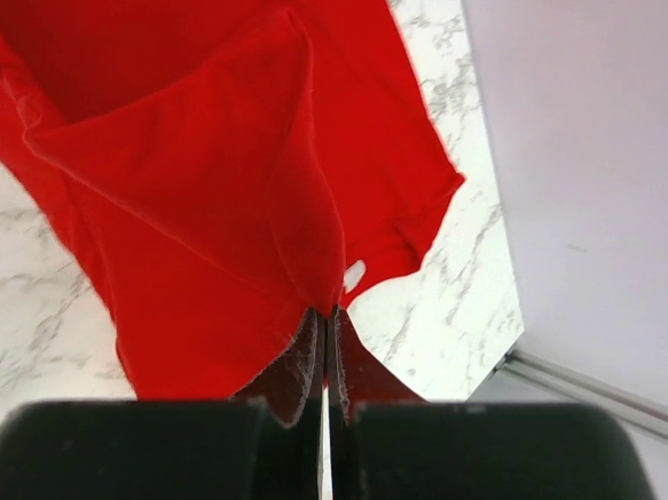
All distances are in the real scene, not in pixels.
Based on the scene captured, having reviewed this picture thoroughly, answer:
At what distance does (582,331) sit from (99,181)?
0.541m

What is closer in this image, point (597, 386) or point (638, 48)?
point (638, 48)

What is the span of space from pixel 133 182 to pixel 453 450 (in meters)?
0.218

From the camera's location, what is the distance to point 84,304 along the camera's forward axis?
0.860ft

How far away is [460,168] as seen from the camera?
458 millimetres

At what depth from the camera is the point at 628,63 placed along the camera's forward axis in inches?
13.62

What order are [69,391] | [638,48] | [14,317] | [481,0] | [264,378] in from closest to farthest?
[264,378] < [14,317] < [69,391] < [638,48] < [481,0]

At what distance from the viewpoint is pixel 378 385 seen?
0.083m

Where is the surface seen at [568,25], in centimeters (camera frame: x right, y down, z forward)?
(19.0, -18.2, 36.2)

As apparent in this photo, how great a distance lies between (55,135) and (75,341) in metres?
0.129

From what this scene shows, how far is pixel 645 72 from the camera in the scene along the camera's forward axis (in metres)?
0.341

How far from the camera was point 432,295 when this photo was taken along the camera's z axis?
46.9cm

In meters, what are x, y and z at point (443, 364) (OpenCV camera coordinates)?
(0.125, 0.130, 0.505)

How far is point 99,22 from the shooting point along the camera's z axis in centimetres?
22.8

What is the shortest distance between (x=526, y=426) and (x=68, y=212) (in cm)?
26.2

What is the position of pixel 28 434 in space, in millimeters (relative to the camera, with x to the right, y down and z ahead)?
(-23, 14, 32)

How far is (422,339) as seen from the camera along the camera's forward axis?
47.2cm

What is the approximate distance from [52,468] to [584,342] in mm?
616

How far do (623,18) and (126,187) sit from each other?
36.6 centimetres

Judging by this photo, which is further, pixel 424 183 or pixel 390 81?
pixel 424 183

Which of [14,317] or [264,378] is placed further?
[14,317]

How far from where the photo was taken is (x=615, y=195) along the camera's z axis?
1.351 feet

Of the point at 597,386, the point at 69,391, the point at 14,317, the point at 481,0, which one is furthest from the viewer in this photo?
the point at 597,386
